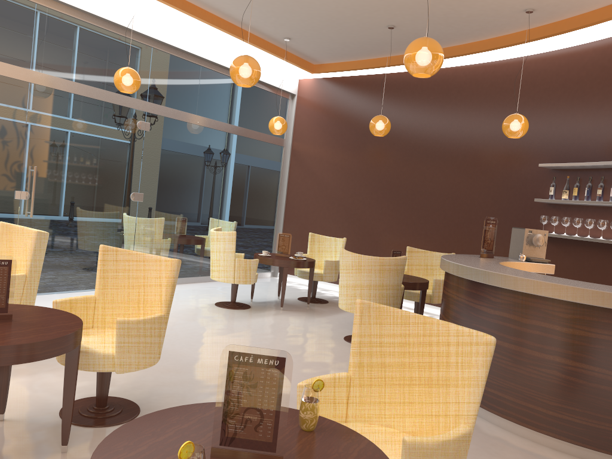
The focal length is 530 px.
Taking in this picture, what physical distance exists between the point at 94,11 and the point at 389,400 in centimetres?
616

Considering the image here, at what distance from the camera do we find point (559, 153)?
678cm

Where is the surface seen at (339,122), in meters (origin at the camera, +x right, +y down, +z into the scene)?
(0.59, -1.92, 9.50)

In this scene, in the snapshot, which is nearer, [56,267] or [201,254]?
[56,267]

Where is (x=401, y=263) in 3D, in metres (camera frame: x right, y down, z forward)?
(1.00, 0.36, 5.55)

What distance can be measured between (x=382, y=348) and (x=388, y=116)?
6.96 meters

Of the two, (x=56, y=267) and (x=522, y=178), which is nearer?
(x=56, y=267)

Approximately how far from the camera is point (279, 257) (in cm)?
730

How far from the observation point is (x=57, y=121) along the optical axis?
6400 millimetres

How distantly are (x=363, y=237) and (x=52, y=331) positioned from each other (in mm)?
6903

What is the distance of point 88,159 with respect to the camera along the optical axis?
268 inches

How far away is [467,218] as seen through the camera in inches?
309

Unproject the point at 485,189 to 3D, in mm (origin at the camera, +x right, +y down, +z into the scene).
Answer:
(2598, -584, 7668)

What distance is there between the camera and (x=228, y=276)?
672cm

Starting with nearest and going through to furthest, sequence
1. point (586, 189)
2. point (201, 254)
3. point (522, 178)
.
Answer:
1. point (586, 189)
2. point (522, 178)
3. point (201, 254)

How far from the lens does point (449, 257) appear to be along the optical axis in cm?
487

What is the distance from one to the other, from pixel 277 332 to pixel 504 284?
2840 mm

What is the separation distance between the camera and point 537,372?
3.57 m

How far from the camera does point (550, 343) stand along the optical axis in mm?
3520

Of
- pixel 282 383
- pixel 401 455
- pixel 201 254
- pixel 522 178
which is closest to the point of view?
pixel 282 383

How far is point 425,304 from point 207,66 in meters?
5.08

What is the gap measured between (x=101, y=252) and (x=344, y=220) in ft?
20.2

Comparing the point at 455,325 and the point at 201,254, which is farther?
the point at 201,254
